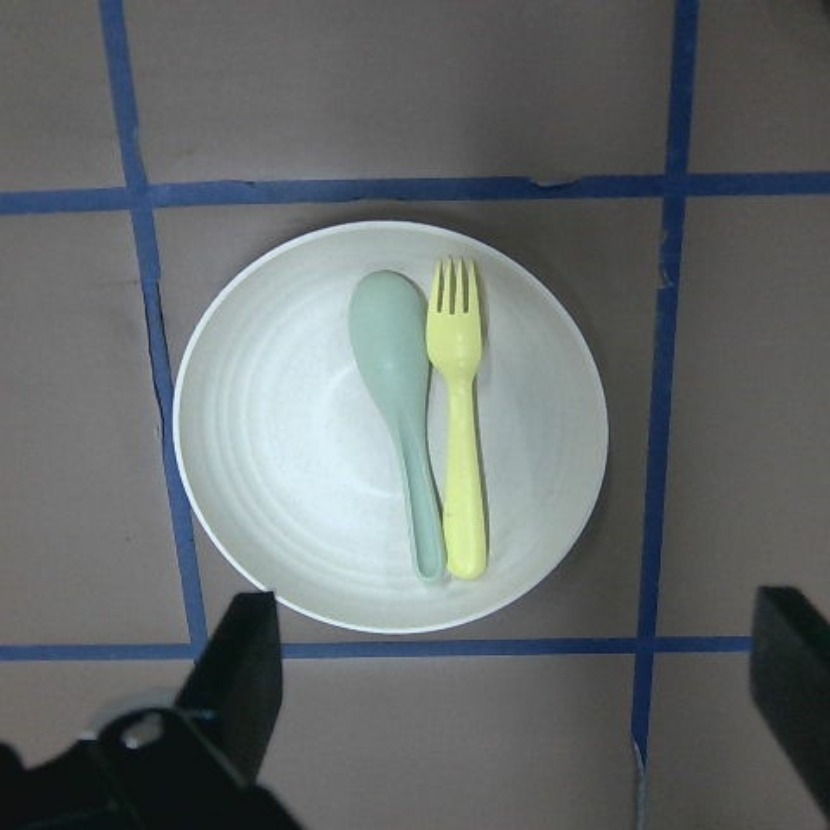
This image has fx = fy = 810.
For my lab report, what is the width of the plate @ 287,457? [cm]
20.1 centimeters
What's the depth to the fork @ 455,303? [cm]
35.8 centimeters
